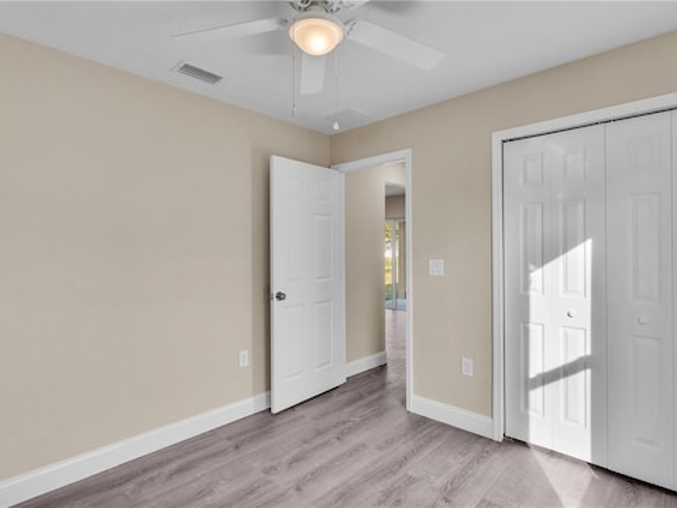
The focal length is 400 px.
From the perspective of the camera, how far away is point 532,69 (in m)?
2.46

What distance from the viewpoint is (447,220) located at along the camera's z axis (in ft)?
9.76

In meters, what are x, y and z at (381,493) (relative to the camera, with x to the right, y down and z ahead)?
(0.24, 1.30, 2.16)

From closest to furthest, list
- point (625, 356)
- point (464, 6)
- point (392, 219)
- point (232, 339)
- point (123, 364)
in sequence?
point (464, 6) → point (625, 356) → point (123, 364) → point (232, 339) → point (392, 219)

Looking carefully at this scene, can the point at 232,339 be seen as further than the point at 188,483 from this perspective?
Yes

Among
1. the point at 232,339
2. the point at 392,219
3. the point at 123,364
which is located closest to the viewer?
the point at 123,364

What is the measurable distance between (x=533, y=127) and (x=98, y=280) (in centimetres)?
286

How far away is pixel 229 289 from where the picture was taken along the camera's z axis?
3125mm

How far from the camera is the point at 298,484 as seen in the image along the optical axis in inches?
89.1

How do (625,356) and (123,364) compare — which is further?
(123,364)

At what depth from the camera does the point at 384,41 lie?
1677 mm

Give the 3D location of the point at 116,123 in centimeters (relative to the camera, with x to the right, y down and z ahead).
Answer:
(-137, -81, 257)

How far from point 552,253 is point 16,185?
308cm

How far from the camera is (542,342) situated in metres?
2.51

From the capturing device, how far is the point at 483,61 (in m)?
2.36

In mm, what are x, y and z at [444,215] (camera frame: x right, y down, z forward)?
(810, -292, 2990)

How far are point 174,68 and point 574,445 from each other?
3385 mm

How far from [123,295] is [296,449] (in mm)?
1483

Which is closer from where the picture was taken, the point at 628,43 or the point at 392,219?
the point at 628,43

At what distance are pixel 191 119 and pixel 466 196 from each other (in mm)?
2048

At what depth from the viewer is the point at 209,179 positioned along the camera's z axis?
3.02 meters

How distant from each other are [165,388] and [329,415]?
1.22 meters

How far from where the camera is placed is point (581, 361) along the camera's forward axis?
2.35m
